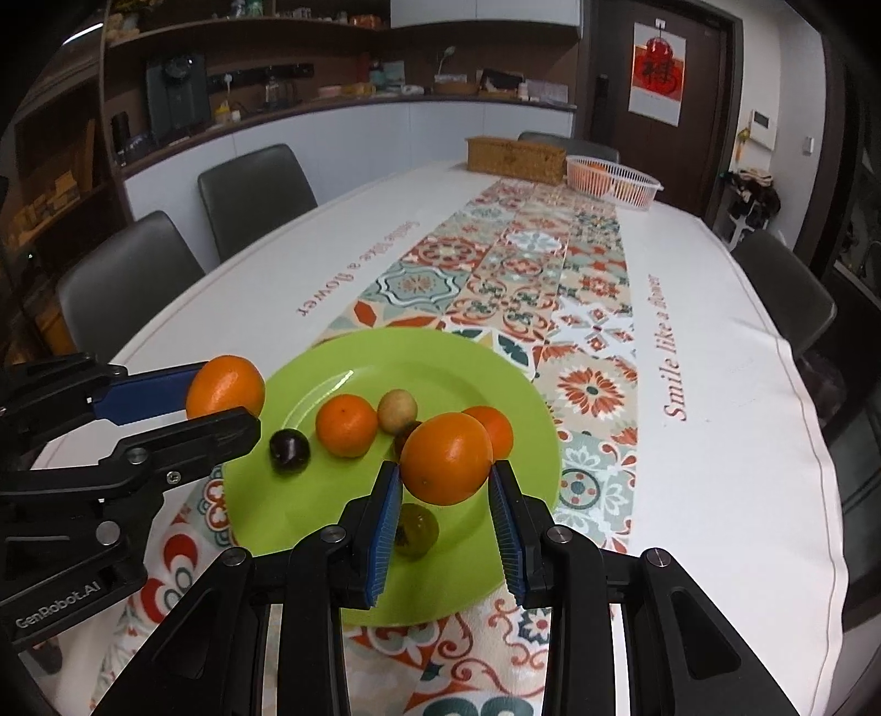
**Determine the distance from the green plate seen at [447, 371] to the green fruit seen at [417, 530]. (in m)**
0.129m

**The tan fruit seen at [399, 408]: how wide? (in m)**
0.027m

**Of the green plate seen at [447, 371] and the green fruit seen at [417, 530], which one is farther from the camera?**
the green plate

**Camera distance of the tan fruit seen at [399, 408]? (in m)**
0.214m

